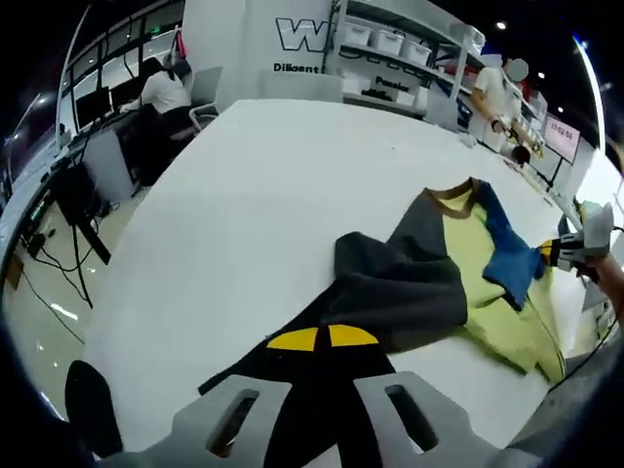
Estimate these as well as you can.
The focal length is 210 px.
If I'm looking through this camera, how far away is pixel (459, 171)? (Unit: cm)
45.2 cm.

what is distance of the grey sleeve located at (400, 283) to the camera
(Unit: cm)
15.3 cm.

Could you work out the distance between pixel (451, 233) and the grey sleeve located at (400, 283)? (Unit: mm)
157 mm.

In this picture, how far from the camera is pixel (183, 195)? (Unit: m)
0.241 m.

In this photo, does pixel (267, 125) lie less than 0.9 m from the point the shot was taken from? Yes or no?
Yes.

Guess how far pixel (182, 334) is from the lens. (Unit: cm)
12.3 cm.

